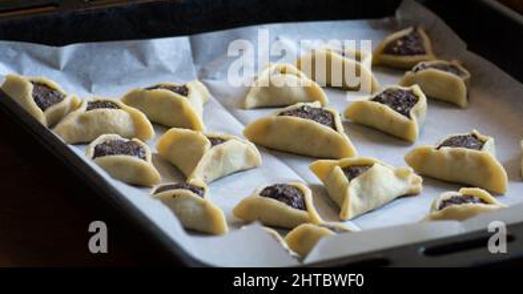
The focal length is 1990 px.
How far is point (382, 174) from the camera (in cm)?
114.3
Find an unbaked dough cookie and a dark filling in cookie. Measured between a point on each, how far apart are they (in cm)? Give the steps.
Unbaked dough cookie: pixel (302, 132), depth: about 119.7 cm
Dark filling in cookie: pixel (312, 115), depth: about 122.1 cm
Offset across the image: about 1.2 cm
Depth offset = 122.1 - 119.7 = 2.4 cm
Total distance = sqrt(offset across the image^2 + depth offset^2) = sqrt(1.2^2 + 2.4^2) = 2.7 cm
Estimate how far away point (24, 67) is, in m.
1.22
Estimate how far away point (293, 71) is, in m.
1.27
